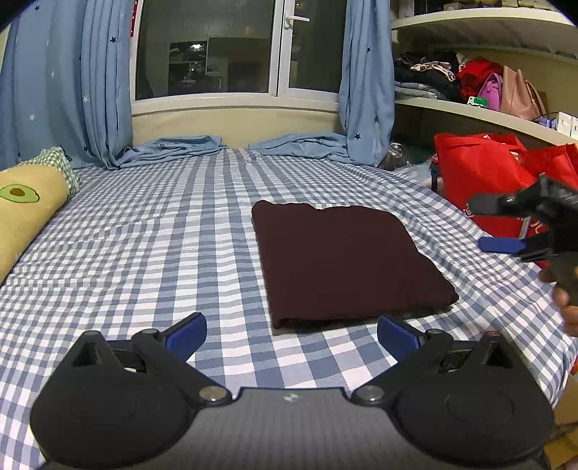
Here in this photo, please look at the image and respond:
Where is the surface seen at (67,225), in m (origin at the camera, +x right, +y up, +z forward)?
(-0.614, 0.070, 0.530)

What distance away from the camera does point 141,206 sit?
25.00 inches

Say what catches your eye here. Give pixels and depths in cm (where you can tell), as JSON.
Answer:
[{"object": "dark maroon garment", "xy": [343, 263], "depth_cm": 43.3}, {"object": "blue-and-white checked bed sheet", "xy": [144, 253], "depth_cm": 45.3}, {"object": "yellow avocado pillow", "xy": [25, 213]}]

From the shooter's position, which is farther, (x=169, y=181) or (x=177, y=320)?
(x=169, y=181)

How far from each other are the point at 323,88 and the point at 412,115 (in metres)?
0.568

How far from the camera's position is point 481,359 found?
6.6 cm

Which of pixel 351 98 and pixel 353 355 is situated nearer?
pixel 353 355

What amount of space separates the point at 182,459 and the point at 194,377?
30mm

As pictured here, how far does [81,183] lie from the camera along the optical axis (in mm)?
829

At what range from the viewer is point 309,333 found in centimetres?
32.9

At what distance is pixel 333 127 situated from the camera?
56.91 inches

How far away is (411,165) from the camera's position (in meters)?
1.203

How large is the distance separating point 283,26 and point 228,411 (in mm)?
1700

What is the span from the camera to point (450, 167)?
713mm

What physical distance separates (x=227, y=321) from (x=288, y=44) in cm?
154.0

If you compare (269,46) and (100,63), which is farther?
(269,46)

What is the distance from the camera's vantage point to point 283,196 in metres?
0.745

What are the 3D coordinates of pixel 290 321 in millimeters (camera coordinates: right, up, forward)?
(-4, -93, 344)
